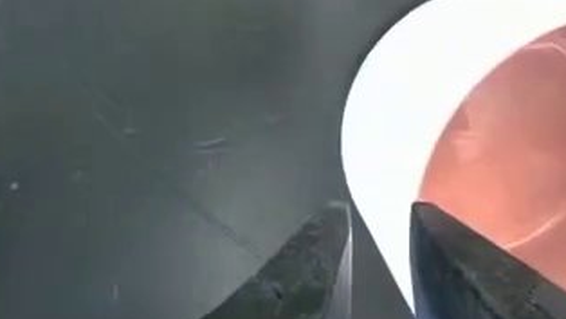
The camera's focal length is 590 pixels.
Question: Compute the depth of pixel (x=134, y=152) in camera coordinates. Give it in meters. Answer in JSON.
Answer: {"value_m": 0.20}

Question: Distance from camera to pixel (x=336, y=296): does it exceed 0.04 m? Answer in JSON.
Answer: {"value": true}

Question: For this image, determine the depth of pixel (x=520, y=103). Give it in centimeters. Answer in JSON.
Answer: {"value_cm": 18}

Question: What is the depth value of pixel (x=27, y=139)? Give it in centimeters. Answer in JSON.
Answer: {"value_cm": 20}

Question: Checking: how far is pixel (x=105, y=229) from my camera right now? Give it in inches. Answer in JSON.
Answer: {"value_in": 8}

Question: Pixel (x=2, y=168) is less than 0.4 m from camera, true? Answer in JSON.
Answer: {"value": true}

